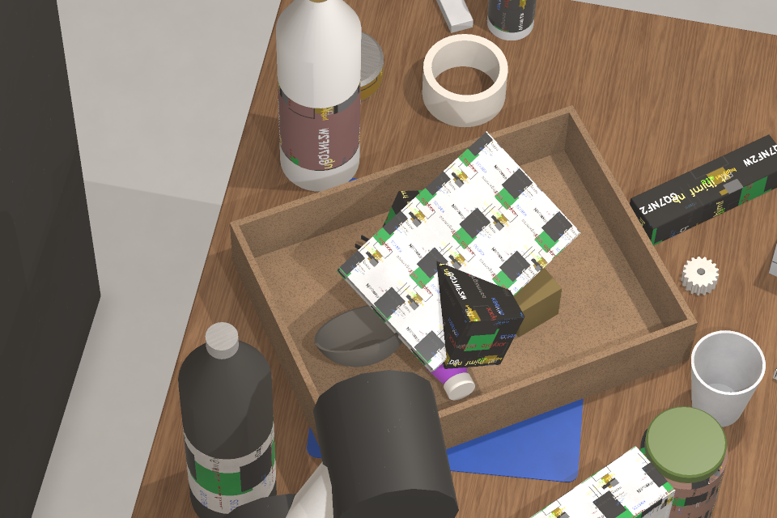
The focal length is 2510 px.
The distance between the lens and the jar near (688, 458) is 243 cm.
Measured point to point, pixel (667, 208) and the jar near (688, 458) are 37 cm apart.
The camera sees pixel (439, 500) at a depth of 217 cm.
